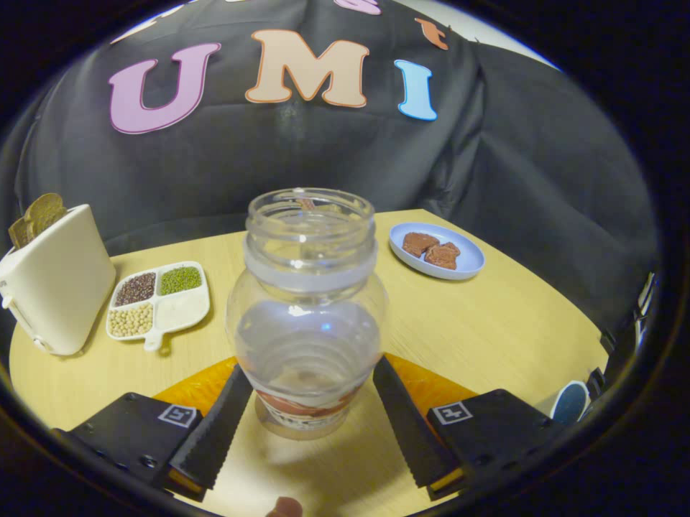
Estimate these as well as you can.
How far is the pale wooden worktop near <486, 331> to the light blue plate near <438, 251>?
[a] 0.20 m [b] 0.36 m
[a] 0.20 m
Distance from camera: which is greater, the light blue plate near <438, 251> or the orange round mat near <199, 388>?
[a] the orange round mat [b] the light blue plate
[b] the light blue plate
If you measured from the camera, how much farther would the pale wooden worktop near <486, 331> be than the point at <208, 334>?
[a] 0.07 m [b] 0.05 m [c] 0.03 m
[b] 0.05 m
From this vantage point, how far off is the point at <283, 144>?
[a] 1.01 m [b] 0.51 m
[b] 0.51 m
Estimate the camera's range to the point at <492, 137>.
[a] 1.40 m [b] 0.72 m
[b] 0.72 m
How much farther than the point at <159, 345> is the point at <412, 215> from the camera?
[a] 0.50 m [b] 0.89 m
[a] 0.50 m
